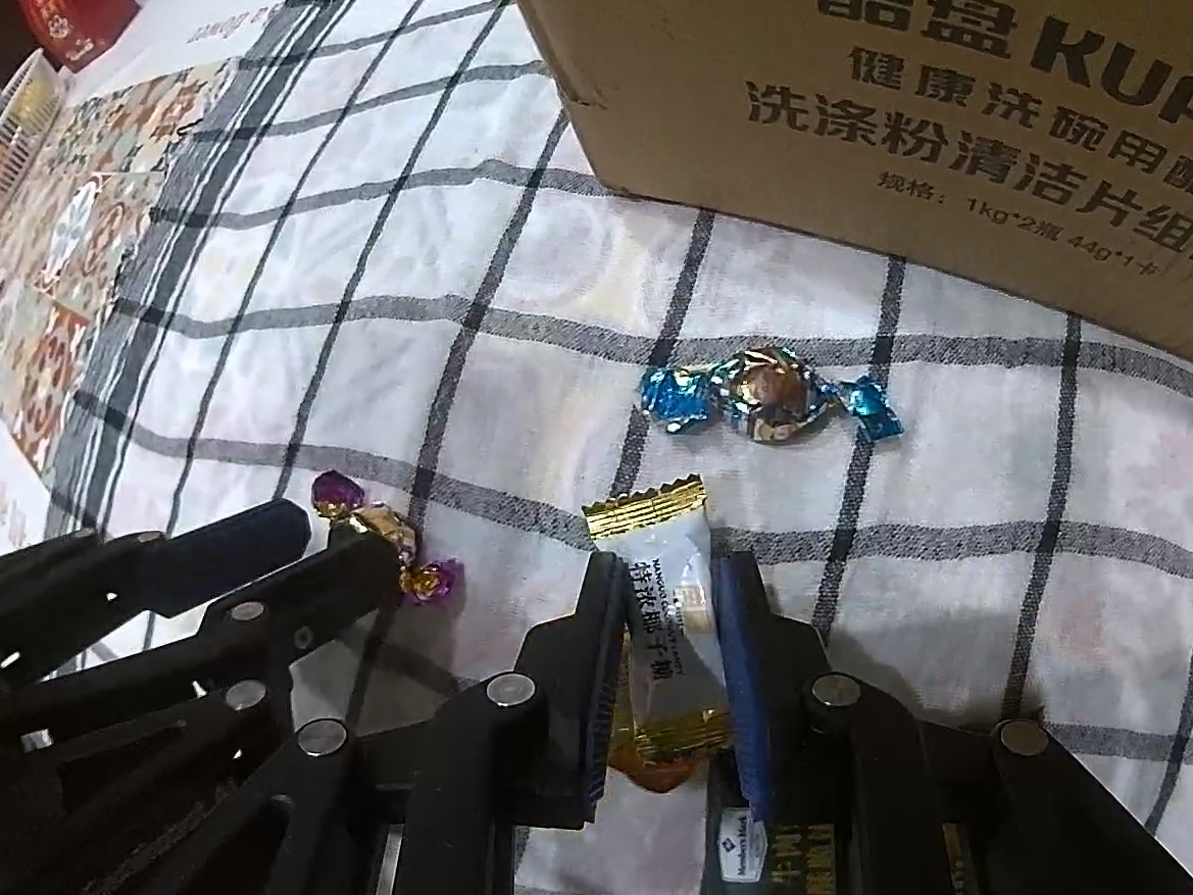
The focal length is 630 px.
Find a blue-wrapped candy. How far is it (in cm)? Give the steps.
Location: (772, 395)
Opposite edges: (640, 393), (885, 393)
Apparent size = 885 - 640 = 245 px
Actual size ≈ 6.0 cm
Distance from the camera = focal length × actual size / apparent size = 630 × 6.0 / 245 = 15.4 cm
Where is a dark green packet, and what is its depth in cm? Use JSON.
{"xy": [760, 875], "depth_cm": 11.6}
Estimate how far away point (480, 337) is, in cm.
18.3
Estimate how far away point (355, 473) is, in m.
0.18
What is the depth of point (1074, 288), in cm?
13.8
